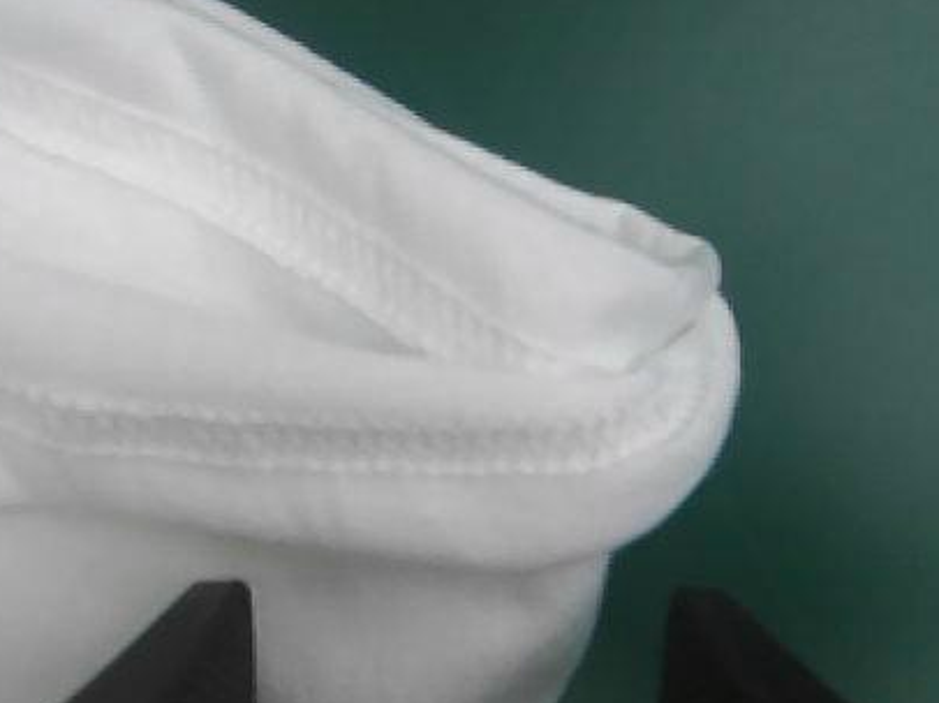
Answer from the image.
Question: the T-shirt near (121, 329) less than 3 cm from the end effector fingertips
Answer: No

